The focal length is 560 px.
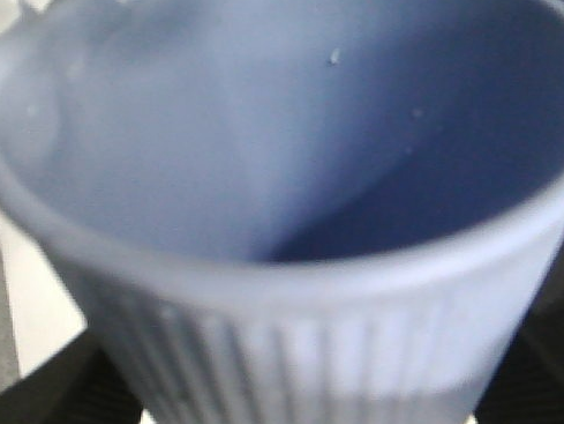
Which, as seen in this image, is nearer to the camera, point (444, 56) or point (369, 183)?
point (444, 56)

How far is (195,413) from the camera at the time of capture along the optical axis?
0.246 ft

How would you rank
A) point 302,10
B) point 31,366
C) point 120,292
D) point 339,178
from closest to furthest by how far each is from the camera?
point 120,292 → point 302,10 → point 339,178 → point 31,366

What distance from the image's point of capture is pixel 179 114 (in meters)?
0.109

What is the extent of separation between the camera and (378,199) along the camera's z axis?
12.8 cm

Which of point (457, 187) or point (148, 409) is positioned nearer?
point (148, 409)

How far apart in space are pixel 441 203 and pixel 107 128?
2.62 inches

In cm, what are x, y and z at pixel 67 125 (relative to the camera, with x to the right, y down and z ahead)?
(-3.3, -1.3, 8.8)

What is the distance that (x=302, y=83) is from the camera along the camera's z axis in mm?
117

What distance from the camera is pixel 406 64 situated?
0.108 metres

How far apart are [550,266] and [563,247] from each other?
1.4cm

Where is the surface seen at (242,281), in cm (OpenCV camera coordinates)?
(-0.4, 0.6, 5.2)

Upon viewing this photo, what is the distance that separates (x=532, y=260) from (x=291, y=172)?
74mm

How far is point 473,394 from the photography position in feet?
0.280

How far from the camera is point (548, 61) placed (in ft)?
0.266

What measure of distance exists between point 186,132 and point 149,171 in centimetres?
1.1

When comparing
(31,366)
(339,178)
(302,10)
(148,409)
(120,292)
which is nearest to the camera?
(120,292)

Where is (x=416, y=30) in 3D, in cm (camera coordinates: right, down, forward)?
(2.5, -3.4, 10.4)

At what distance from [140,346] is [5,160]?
0.027m

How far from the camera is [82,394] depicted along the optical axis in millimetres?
86

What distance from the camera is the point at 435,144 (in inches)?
4.41

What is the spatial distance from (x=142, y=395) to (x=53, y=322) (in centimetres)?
37.0

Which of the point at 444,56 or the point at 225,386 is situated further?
the point at 444,56
